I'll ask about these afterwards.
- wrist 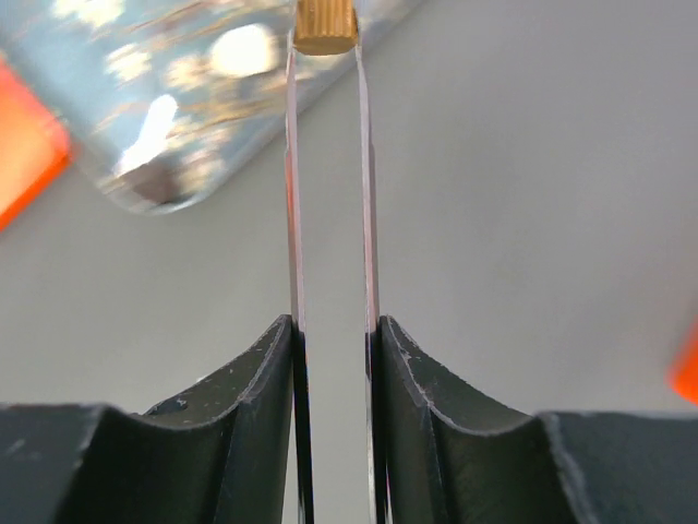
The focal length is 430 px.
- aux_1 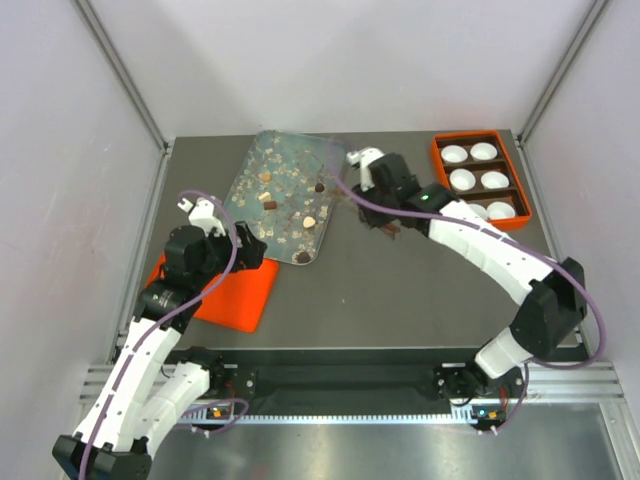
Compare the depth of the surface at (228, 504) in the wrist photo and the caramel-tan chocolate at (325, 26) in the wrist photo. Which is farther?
caramel-tan chocolate at (325, 26) in the wrist photo
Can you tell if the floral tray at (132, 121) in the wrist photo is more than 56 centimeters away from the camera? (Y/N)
N
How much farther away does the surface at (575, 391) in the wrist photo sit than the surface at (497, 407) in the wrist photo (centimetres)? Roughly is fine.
26
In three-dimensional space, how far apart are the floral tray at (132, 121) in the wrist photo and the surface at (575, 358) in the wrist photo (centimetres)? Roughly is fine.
38
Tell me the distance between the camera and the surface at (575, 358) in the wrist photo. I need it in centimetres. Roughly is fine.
33
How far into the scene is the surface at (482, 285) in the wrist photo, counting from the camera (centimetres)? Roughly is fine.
33
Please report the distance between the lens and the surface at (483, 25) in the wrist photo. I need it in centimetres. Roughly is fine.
31
